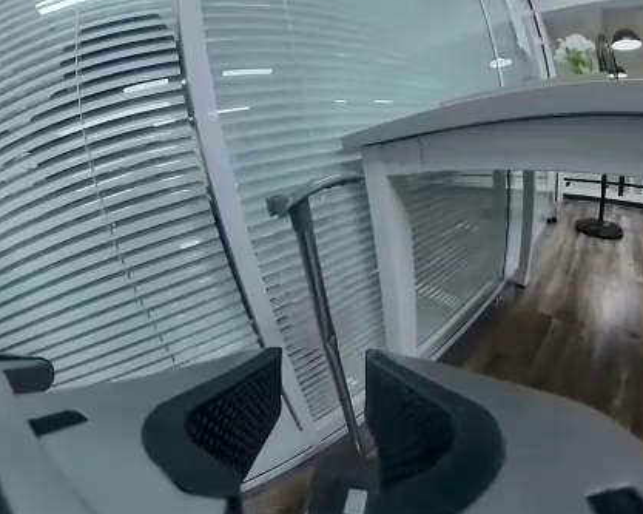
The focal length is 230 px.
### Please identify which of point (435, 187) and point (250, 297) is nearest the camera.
point (250, 297)

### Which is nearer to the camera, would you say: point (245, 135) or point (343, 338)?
point (245, 135)

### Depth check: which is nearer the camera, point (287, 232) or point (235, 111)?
point (235, 111)

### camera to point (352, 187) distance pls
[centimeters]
43.1

